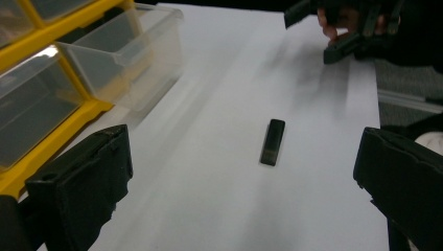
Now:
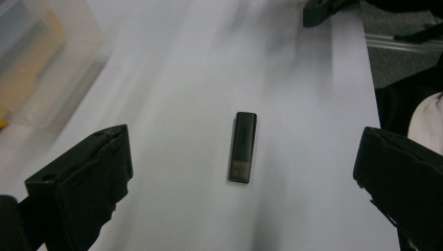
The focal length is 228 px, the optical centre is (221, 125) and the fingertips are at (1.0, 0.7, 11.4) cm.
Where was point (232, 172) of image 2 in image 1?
[263, 156]
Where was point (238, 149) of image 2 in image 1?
[270, 142]
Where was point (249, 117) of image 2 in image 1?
[279, 123]
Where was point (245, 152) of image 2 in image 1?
[274, 145]
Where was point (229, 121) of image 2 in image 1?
[264, 125]
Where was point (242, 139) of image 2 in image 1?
[273, 136]
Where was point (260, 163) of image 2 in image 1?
[284, 155]
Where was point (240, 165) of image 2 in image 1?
[270, 153]
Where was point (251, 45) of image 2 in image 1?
[285, 77]
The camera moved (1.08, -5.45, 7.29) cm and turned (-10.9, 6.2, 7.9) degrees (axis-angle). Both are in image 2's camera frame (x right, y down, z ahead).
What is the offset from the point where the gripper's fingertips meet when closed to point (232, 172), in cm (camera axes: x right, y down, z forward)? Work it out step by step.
In image 1: (263, 156)
Lens distortion: small
With the camera's turn undone = (263, 156) rotated by (10.9, -6.2, -7.9) degrees = (239, 108)
Shift in y = 108 - 172 = -64 px
Pixels from centre = 108 - 125 = -17 px
Depth = (focal length * move down - pixels from centre * move ahead) / shift = (228 * (-5.45) - (-17) * 7.29) / (-64) = (-1242.6 - (-123.93)) / (-64) = -1118.67 / (-64) = 17.5 cm
Right of the camera = (x - centre x) * depth / focal length = (232 - 221) * 17.5 / 228 = 0.8 cm
Down from the camera = (y - centre y) * depth / focal length = (172 - 125) * 17.5 / 228 = 3.6 cm
From the fingertips = (right, down, depth) - fingertips = (0.8, 3.6, 17.5) - (1.0, 0.7, 11.4) = (-0.2, 2.9, 6.1) cm
Would closing now pinch that exact spot? no
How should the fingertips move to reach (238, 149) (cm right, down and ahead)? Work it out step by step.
In image 1: (270, 142)
Lens distortion: small
With the camera's turn undone = (270, 142) rotated by (10.9, -6.2, -7.9) degrees = (244, 93)
Shift in y = 93 - 149 = -56 px
Pixels from centre = 93 - 125 = -32 px
Depth = (focal length * move down - pixels from centre * move ahead) / shift = (228 * (-5.45) - (-32) * 7.29) / (-56) = (-1242.6 - (-233.28)) / (-56) = -1009.32 / (-56) = 18.0 cm
Right of the camera = (x - centre x) * depth / focal length = (238 - 221) * 18.0 / 228 = 1.3 cm
Down from the camera = (y - centre y) * depth / focal length = (149 - 125) * 18.0 / 228 = 1.9 cm
From the fingertips = (right, down, depth) - fingertips = (1.3, 1.9, 18.0) - (1.0, 0.7, 11.4) = (0.3, 1.2, 6.6) cm
Would closing now pinch that exact spot? no
